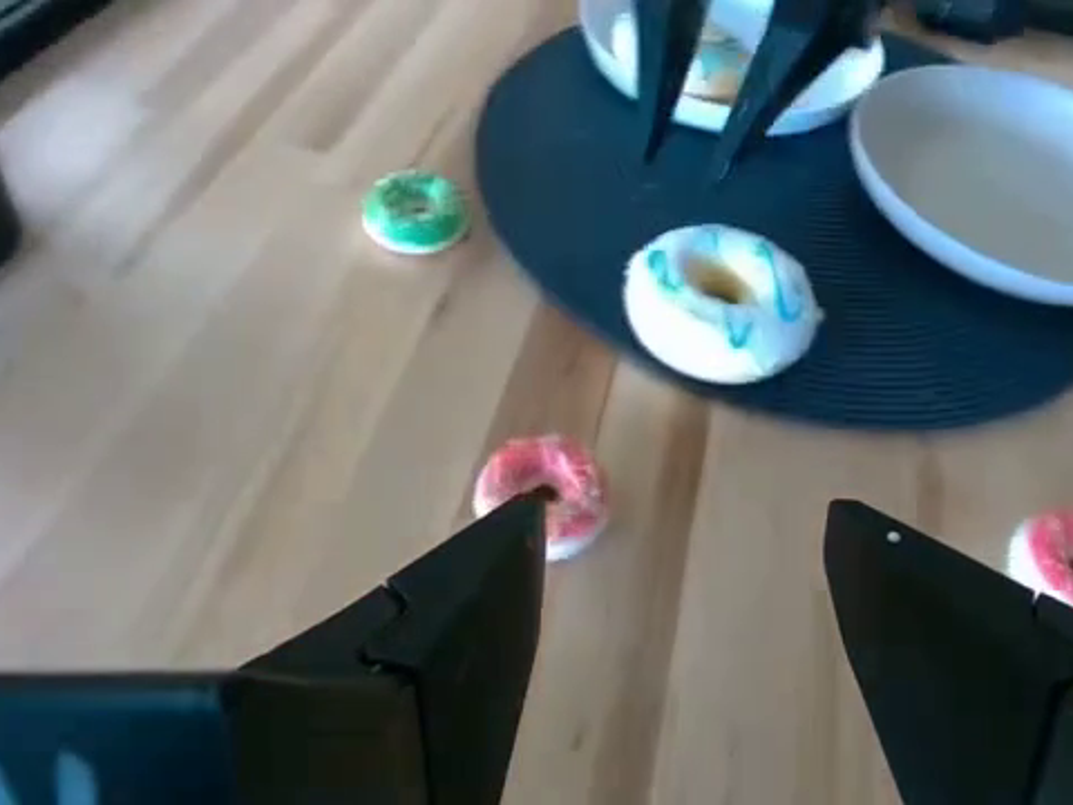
Prompt: For a person standing where the camera is and facing the same way, which hand, right or left, is nearer to the round white plate at (1040, 193)?
Response: right

Prompt: Suppose the photo is turned upside down. Does the small pink donut at (533, 461) end up nearer the bottom than the mint donut at (414, 209)?
Response: no

